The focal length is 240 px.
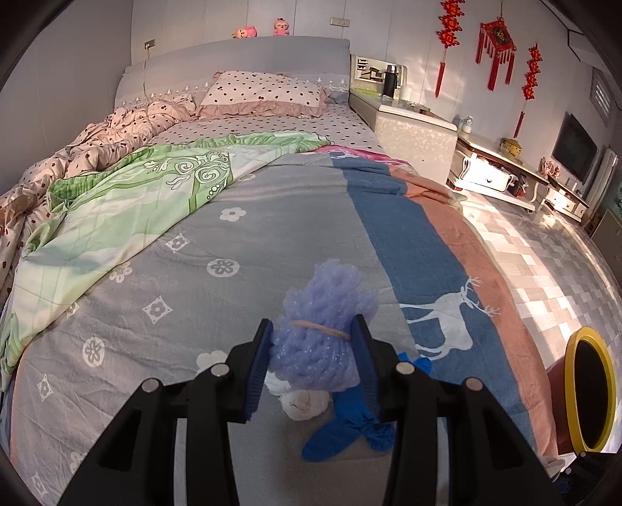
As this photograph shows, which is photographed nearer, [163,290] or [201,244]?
[163,290]

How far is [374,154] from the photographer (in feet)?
2.505

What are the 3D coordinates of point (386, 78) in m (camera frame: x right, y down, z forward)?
(0.545, -1.350, 1.274)

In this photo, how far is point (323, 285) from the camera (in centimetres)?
11.4

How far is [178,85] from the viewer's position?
1.213 meters

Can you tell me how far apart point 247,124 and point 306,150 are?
0.640 meters

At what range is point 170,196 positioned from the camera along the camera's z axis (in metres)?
0.422

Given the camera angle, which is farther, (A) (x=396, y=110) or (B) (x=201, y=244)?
(A) (x=396, y=110)

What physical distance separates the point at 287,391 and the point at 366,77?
2017 mm

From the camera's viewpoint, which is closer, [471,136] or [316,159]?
[316,159]

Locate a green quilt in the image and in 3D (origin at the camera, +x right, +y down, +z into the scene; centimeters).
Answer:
(116, 209), at (-42.7, -12.2, 38.7)

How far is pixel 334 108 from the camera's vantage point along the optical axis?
129.9 cm

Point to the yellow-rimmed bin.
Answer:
(591, 393)

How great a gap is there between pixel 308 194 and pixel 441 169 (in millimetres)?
981

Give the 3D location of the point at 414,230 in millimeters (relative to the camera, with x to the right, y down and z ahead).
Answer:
(177, -59, 378)

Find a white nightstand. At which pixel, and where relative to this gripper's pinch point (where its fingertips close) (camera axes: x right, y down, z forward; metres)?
(407, 132), offset (0.457, -0.659, 0.803)

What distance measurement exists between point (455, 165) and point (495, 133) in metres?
1.071

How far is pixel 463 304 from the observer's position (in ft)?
0.904

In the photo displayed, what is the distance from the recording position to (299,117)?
44.05 inches

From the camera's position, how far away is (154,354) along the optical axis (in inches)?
8.76

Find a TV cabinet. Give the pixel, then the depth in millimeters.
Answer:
[505, 178], 1523 millimeters
